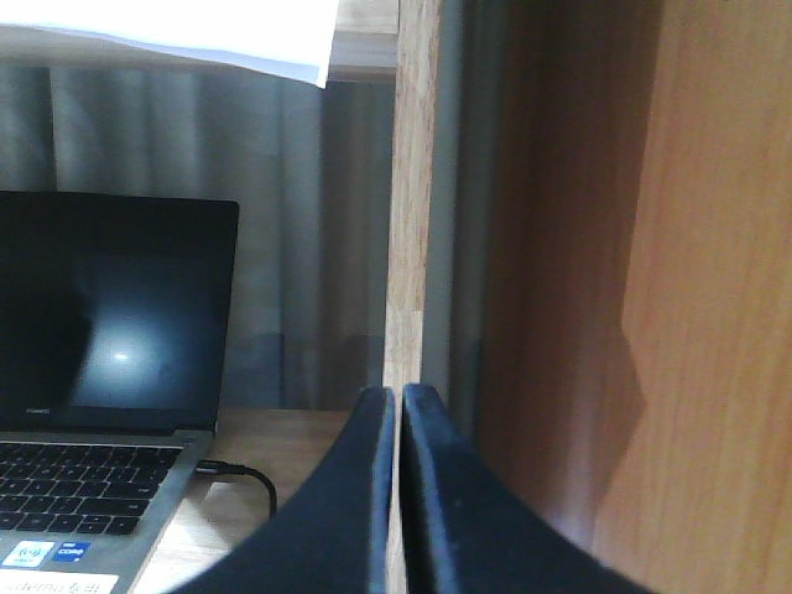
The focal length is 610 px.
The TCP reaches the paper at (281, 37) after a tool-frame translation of 3.9 centimeters left, 7.2 centimeters up and 13.5 centimeters forward.
